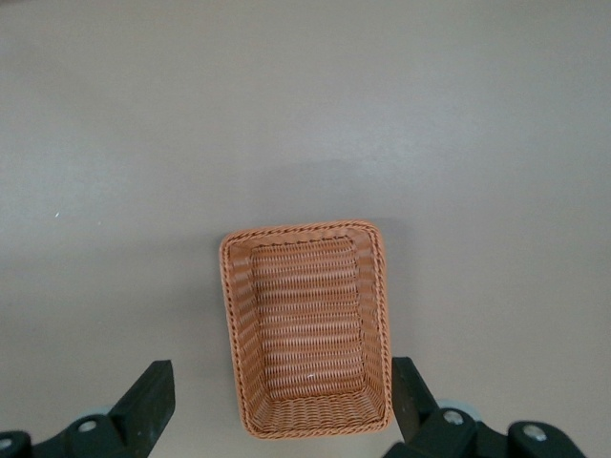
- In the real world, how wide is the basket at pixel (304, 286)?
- ~24.1 centimetres
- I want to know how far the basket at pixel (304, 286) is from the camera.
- ~61.1 centimetres
